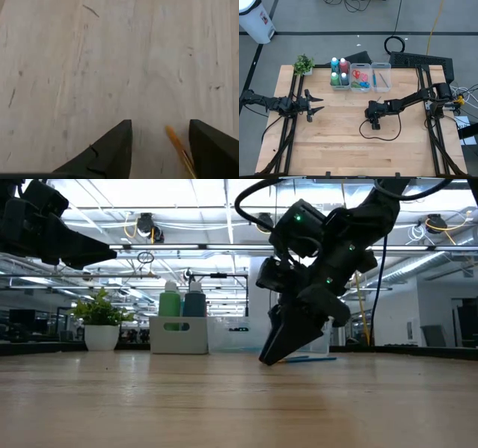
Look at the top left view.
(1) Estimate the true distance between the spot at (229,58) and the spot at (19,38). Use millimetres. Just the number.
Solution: 122
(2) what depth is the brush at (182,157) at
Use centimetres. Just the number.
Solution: 10.5
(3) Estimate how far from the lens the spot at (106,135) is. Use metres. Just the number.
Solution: 0.086
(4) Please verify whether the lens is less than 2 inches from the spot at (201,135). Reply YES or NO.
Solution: NO
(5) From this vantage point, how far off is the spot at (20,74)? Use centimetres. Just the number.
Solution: 12.7
